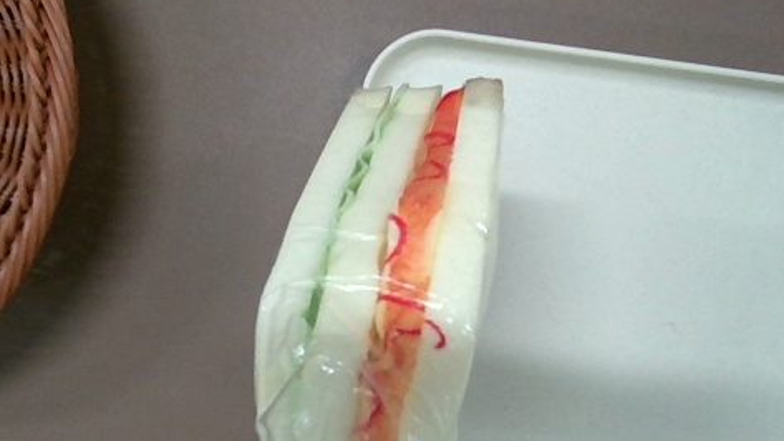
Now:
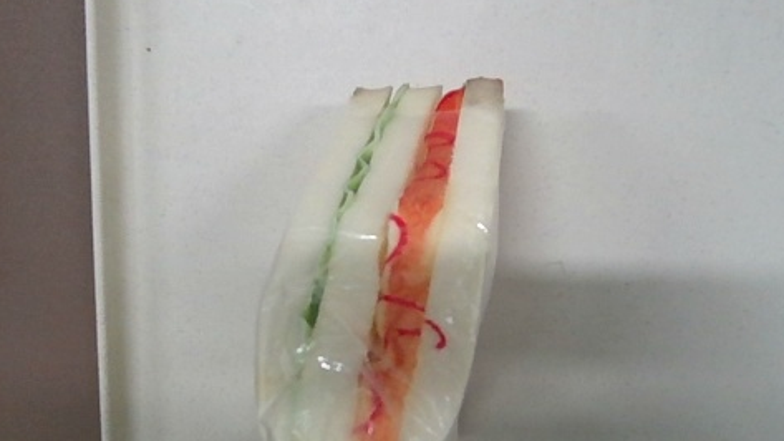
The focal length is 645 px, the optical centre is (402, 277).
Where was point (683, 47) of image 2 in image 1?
[773, 180]
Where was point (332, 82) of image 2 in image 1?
[520, 178]
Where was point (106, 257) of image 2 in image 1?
hidden
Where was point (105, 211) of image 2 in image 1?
hidden
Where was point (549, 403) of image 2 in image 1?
[653, 429]
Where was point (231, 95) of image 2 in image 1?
hidden
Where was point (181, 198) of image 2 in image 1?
hidden
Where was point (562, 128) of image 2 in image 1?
[682, 227]
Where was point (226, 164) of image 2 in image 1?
hidden
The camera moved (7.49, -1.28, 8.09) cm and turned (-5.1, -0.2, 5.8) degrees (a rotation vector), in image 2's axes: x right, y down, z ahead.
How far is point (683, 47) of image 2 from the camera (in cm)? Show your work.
Same point in image 1: (773, 180)
Lens distortion: small
With the camera's turn undone = (773, 180) rotated by (5.1, 0.2, -5.8) degrees = (769, 82)
Shift in x = 769 − 683 = 86 px
Pixels from centre = 769 − 402 = 367 px
Depth = (focal length × move right − pixels from centre × move ahead) / shift = (645 × 7.49 − 367 × 8.09) / 86 = (4831.05 − 2969.03) / 86 = 1862.02 / 86 = 21.7 cm
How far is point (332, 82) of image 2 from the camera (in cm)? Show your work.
Same point in image 1: (520, 178)
Lens distortion: small
With the camera's turn undone = (520, 178) rotated by (5.1, 0.2, -5.8) degrees = (511, 106)
Shift in x = 511 − 332 = 179 px
Pixels from centre = 511 − 402 = 109 px
Depth = (focal length × move right − pixels from centre × move ahead) / shift = (645 × 7.49 − 109 × 8.09) / 179 = (4831.05 − 881.81) / 179 = 3949.24 / 179 = 22.1 cm
